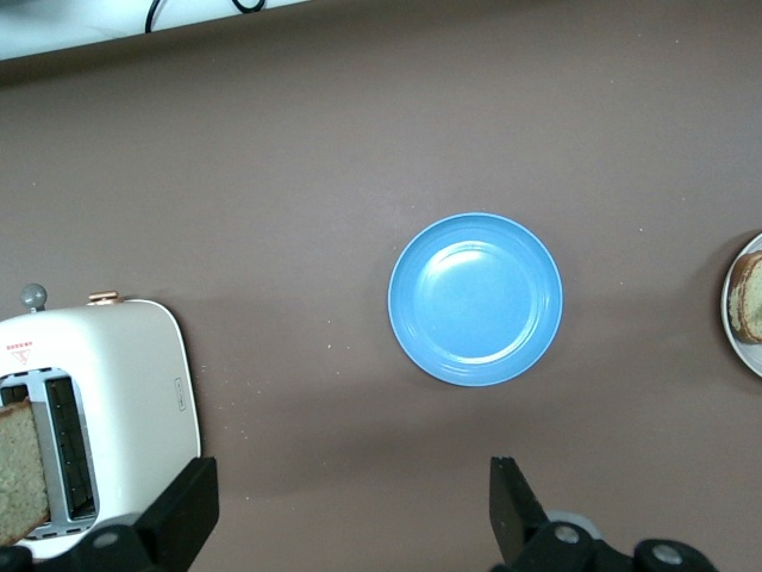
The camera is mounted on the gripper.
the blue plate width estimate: 20 cm
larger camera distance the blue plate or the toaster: The blue plate
